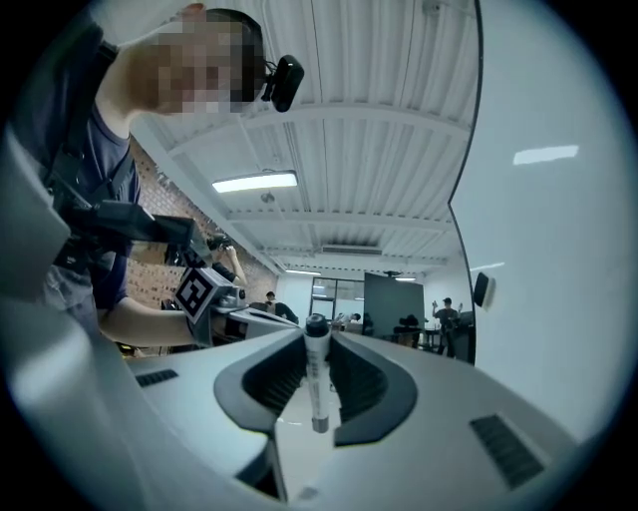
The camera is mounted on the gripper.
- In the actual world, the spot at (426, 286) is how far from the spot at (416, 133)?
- about 538.4 centimetres
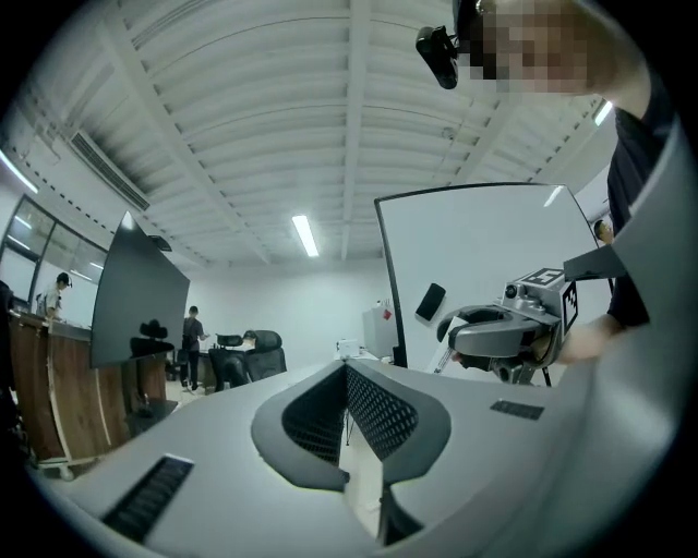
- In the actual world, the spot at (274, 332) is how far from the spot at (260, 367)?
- about 35.9 centimetres
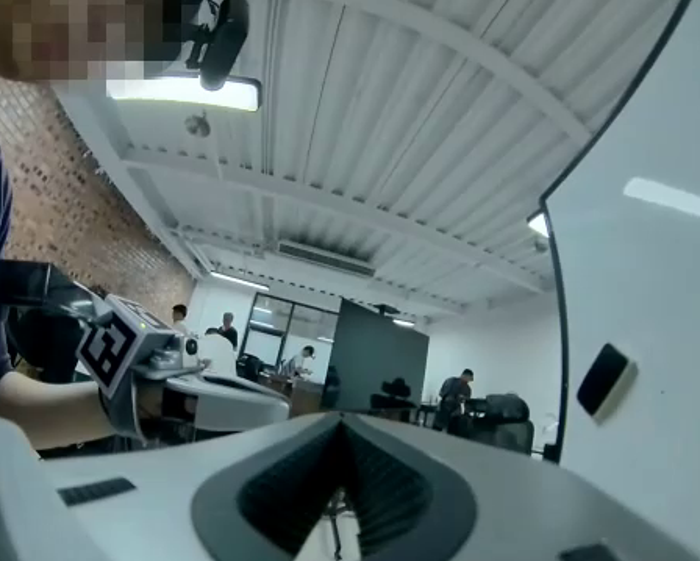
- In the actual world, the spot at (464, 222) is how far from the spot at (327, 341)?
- about 303.3 centimetres
